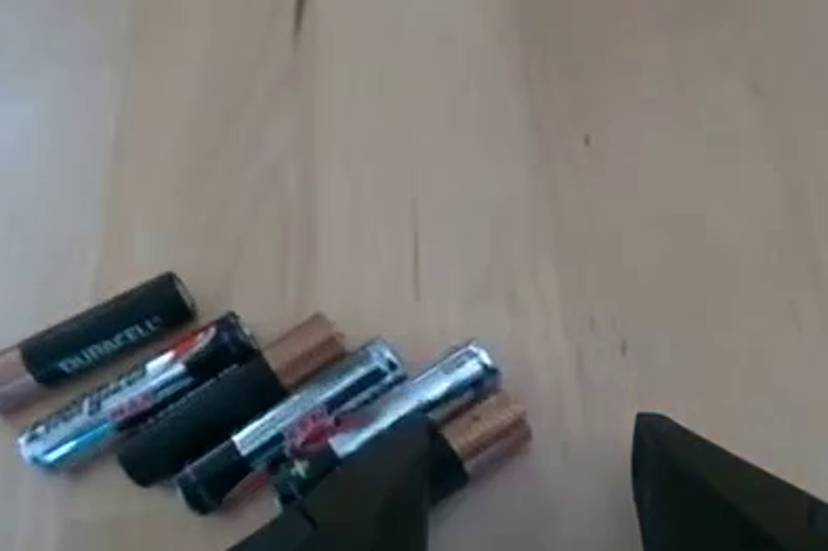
left/right distance from the fingertips to the end battery at (427, 392)
Use a full sentence.
To line the gripper up with the end battery at (427, 392), it needs to move 0.018 m left.
What advance is still needed to bring the fingertips level with the end battery at (427, 392)? Use a full sentence.
For the fingertips to be even with the end battery at (427, 392), the arm must advance 0.012 m.
